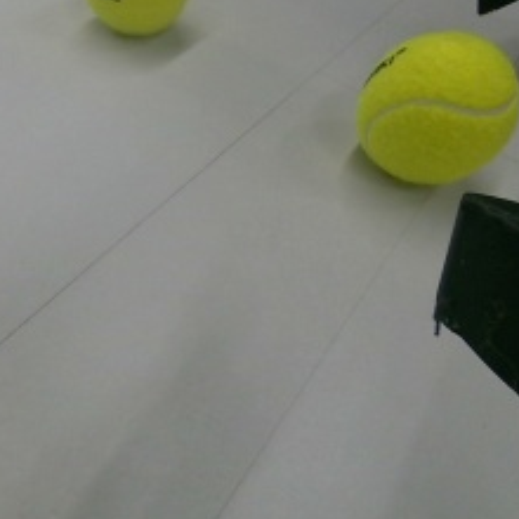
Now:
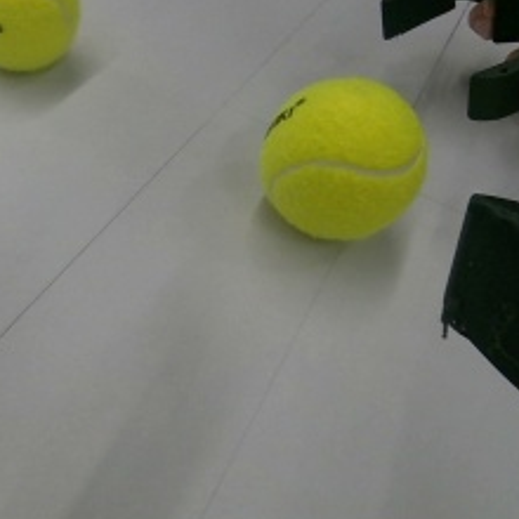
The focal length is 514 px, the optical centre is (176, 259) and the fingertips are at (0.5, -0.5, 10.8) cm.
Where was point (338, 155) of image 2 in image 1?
[437, 94]
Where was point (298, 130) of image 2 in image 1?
[398, 74]
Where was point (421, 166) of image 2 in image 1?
[514, 111]
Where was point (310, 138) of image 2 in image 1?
[410, 79]
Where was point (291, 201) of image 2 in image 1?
[386, 141]
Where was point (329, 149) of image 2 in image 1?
[428, 89]
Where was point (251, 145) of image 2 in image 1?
[342, 104]
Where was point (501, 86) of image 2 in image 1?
out of view
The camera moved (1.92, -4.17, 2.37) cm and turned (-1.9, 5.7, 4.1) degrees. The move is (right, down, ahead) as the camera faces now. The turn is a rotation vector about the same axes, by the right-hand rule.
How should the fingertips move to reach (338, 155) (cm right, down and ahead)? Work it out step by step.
In image 1: (437, 94)
Lens distortion: small
Corrected for the turn = (437, 94) rotated by (1.9, -5.7, -4.1) degrees = (366, 67)
Disparity in y = 67 − 155 = -88 px
Pixels from centre = 67 − 259 = -192 px
Depth = (focal length × move down − pixels from centre × move ahead) ÷ disparity = (514 × (-4.17) − (-192) × 2.37) ÷ (-88) = (-2143.38 − (-455.04)) ÷ (-88) = -1688.34 ÷ (-88) = 19.2 cm
Right of the camera = (x − centre x) × depth ÷ focal length = (338 − 176) × 19.2 ÷ 514 = 6.1 cm
Down from the camera = (y − centre y) × depth ÷ focal length = (155 − 259) × 19.2 ÷ 514 = -3.9 cm
Offset = (right, down, depth) − fingertips = (6.1, -3.9, 19.2) − (0.5, -0.5, 10.8) = (5.6, -3.4, 8.4) cm
Between the fingers? no
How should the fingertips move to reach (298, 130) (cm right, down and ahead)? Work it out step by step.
In image 1: (398, 74)
Lens distortion: small
Corrected for the turn = (398, 74) rotated by (1.9, -5.7, -4.1) degrees = (328, 48)
Disparity in y = 48 − 130 = -82 px
Pixels from centre = 48 − 259 = -211 px
Depth = (focal length × move down − pixels from centre × move ahead) ÷ disparity = (514 × (-4.17) − (-211) × 2.37) ÷ (-82) = (-2143.38 − (-500.07)) ÷ (-82) = -1643.31 ÷ (-82) = 20.0 cm
Right of the camera = (x − centre x) × depth ÷ focal length = (298 − 176) × 20.0 ÷ 514 = 4.7 cm
Down from the camera = (y − centre y) × depth ÷ focal length = (130 − 259) × 20.0 ÷ 514 = -5.0 cm
Offset = (right, down, depth) − fingertips = (4.7, -5.0, 20.0) − (0.5, -0.5, 10.8) = (4.2, -4.5, 9.2) cm
Between the fingers? no
